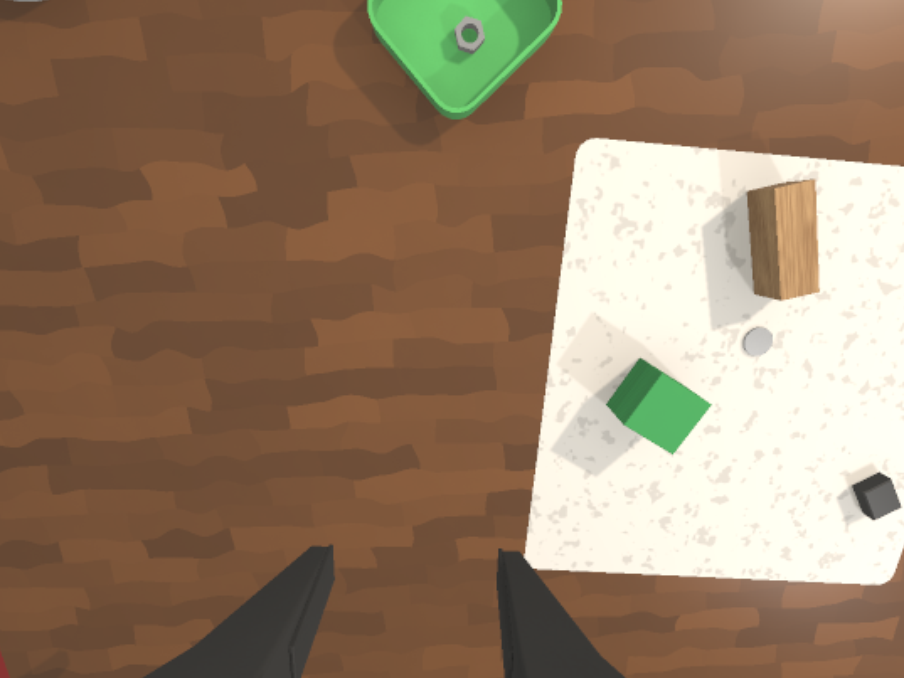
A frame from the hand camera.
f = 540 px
- What 3D move, in the hand's own frame, puts the fingertips on the nut located at <475, 27>?
- right 20 mm, up 189 mm, forward 249 mm
- How much left-right adjustment before the fingers are lined up with the cube located at <657, 406>?
- right 141 mm
- gripper to the block located at <876, 497>: go left or go right?
- right
- In which direction and by how much should the end effector translate sideways to align with the coin located at <758, 340>?
- right 225 mm
